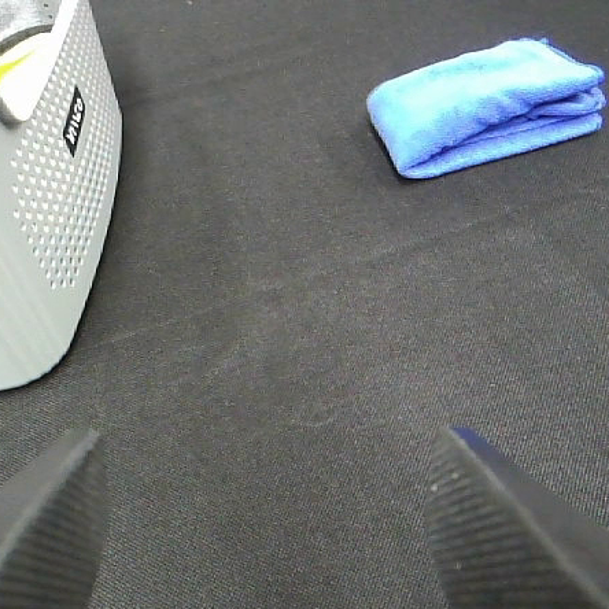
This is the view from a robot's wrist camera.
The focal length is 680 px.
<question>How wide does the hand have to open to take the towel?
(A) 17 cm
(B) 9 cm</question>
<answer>B</answer>
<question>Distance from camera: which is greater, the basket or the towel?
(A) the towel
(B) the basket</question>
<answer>A</answer>
